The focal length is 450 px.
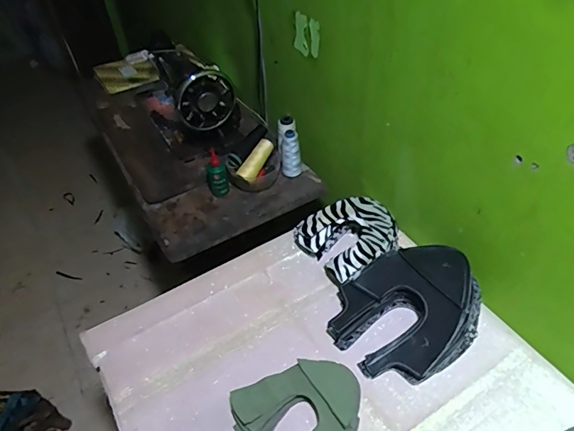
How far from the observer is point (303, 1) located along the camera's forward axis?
3.175ft

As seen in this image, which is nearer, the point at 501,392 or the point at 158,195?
the point at 501,392

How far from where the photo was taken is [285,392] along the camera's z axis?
25.92 inches

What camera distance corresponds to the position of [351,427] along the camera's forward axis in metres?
0.616

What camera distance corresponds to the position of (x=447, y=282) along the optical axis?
71.9 centimetres

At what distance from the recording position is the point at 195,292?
2.717ft

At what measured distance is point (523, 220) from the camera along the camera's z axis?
0.640 metres

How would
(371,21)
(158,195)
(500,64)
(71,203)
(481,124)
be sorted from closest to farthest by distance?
(500,64)
(481,124)
(371,21)
(158,195)
(71,203)

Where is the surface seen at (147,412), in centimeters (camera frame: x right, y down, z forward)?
(-21.4, 30.2, 68.5)

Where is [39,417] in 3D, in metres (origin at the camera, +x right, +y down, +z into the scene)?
(-0.712, 0.579, 1.288)

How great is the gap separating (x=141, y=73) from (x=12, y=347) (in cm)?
113.5

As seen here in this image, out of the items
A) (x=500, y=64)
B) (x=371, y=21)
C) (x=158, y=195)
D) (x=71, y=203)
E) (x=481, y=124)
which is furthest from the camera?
(x=71, y=203)

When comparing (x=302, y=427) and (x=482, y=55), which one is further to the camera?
(x=302, y=427)

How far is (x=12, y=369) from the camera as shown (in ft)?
5.355

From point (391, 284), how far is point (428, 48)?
379 mm

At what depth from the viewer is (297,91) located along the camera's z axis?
1097mm

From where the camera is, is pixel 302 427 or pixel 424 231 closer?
pixel 302 427

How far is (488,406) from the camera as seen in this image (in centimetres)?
66.1

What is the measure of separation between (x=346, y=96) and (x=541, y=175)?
440 millimetres

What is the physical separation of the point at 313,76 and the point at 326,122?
0.359ft

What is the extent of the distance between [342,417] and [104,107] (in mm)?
1242

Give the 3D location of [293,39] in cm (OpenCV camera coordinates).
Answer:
(1.6, -40.4, 103.0)

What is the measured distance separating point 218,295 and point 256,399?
22.8 centimetres
